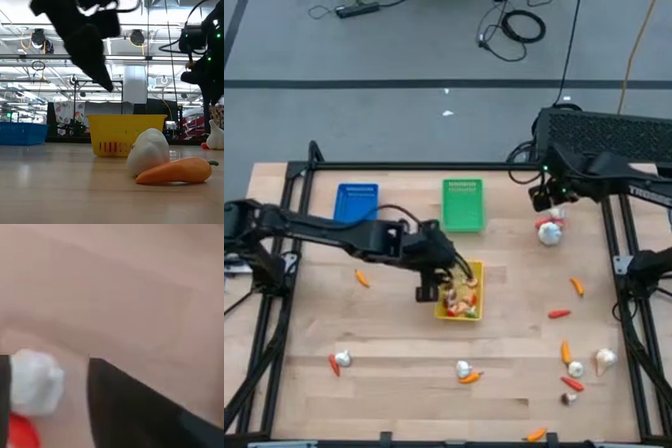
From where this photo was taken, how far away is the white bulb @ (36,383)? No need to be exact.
20 centimetres
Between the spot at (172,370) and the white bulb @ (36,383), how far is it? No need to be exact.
10 centimetres
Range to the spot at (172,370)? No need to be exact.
26 centimetres
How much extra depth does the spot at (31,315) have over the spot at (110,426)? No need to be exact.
13 centimetres
